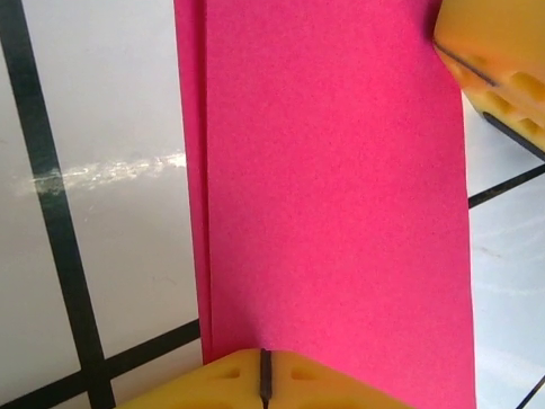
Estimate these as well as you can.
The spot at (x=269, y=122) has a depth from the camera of 9.2 centimeters.
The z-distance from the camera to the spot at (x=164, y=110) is 7.7 centimeters.
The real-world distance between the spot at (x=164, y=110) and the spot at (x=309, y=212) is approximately 4.0 centimeters.
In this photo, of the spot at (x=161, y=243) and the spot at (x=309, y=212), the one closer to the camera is the spot at (x=161, y=243).
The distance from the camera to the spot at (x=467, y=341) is 15.6 centimeters.
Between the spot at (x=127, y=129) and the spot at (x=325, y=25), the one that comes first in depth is the spot at (x=127, y=129).
